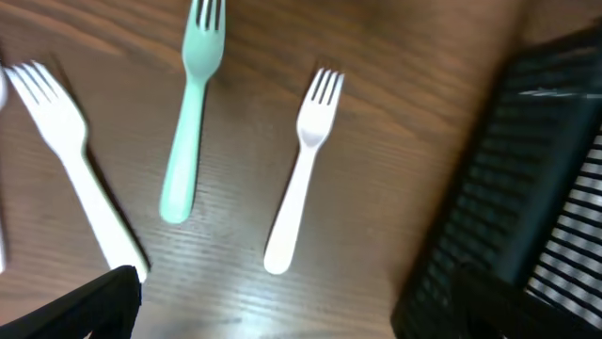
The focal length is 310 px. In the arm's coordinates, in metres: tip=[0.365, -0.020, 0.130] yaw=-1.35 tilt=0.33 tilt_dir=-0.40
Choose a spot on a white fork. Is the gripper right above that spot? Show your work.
White fork: at (303, 169)
Spot straight below the gripper: (265, 179)
Gap right in the image ≈ 0.028 m
Gap up in the image ≈ 0.007 m
Image right, in the arm's axes = (cos(yaw), sin(yaw)) = (cos(-1.35), sin(-1.35)) = (0.219, -0.976)
Image up, in the arm's axes = (-sin(yaw), cos(yaw)) = (0.976, 0.219)
Move = gap right × image right + gap up × image up = 0.028 × (0.219, -0.976) + 0.007 × (0.976, 0.219) = (0.013, -0.026) m
Target = tip + move = (0.365, -0.020) + (0.013, -0.026) = (0.378, -0.046) m
Length of the move = √(0.013² + (-0.026)²) = 0.029 m
Lined up (within 0.02 m)? 0.029 ≥ 0.02, so no
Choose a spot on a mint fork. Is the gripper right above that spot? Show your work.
Mint fork: at (188, 122)
Spot straight below the gripper: (265, 179)
Gap right in the image ≈ -0.052 m
Gap up in the image ≈ 0.042 m
Image right, in the arm's axes = (cos(yaw), sin(yaw)) = (cos(-1.35), sin(-1.35)) = (0.219, -0.976)
Image up, in the arm's axes = (-sin(yaw), cos(yaw)) = (0.976, 0.219)
Move = gap right × image right + gap up × image up = -0.052 × (0.219, -0.976) + 0.042 × (0.976, 0.219) = (0.030, 0.060) m
Target = tip + move = (0.365, -0.020) + (0.030, 0.060) = (0.395, 0.040) m
Length of the move = √(0.030² + 0.060²) = 0.067 m
Lined up (within 0.02 m)? 0.067 ≥ 0.02, so no
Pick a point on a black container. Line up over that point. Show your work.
Black container: at (509, 188)
Spot straight below the gripper: (265, 179)
Gap right in the image ≈ 0.160 m
Gap up in the image ≈ 0.001 m
Image right, in the arm's axes = (cos(yaw), sin(yaw)) = (cos(-1.35), sin(-1.35)) = (0.219, -0.976)
Image up, in the arm's axes = (-sin(yaw), cos(yaw)) = (0.976, 0.219)
Move = gap right × image right + gap up × image up = 0.160 × (0.219, -0.976) + 0.001 × (0.976, 0.219) = (0.036, -0.156) m
Target = tip + move = (0.365, -0.020) + (0.036, -0.156) = (0.401, -0.176) m
Length of the move = √(0.036² + (-0.156)²) = 0.160 m
Lined up to begin with (within 0.02 m)? 0.160 ≥ 0.02, so no
